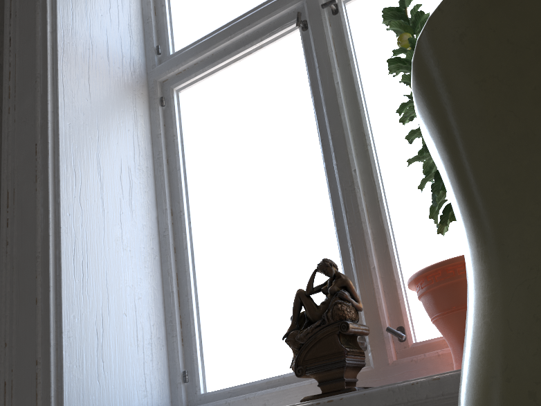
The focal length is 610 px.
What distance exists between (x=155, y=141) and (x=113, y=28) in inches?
16.2

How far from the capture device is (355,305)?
1.41 meters

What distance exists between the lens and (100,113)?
1.95 meters

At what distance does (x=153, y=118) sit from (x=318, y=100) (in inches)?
25.4

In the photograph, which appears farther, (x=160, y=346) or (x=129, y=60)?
(x=129, y=60)

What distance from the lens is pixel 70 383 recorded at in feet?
5.04

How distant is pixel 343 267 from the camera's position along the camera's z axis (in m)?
1.60

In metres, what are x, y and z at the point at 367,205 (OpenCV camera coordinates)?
(0.26, 0.01, 1.61)

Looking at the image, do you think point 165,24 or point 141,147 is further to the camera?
point 165,24

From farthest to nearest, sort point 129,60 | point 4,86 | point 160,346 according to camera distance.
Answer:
point 129,60 > point 4,86 > point 160,346

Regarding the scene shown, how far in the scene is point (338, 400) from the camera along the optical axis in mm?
1265

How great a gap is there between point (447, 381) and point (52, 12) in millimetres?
1583

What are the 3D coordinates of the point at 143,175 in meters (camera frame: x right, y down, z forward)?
(-0.41, -0.09, 2.02)

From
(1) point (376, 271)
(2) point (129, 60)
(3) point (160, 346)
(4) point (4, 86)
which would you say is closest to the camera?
(1) point (376, 271)

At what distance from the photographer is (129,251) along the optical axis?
185 centimetres

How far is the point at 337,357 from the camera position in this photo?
1342mm

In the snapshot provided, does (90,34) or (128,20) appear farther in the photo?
(128,20)

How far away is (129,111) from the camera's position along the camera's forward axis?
2.07 m

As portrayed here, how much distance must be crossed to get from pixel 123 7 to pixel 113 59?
255mm

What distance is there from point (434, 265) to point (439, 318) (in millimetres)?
114

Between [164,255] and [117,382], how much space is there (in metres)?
0.44

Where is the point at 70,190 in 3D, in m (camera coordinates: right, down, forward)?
(-0.55, -0.03, 1.75)

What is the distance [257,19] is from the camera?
1.98 meters
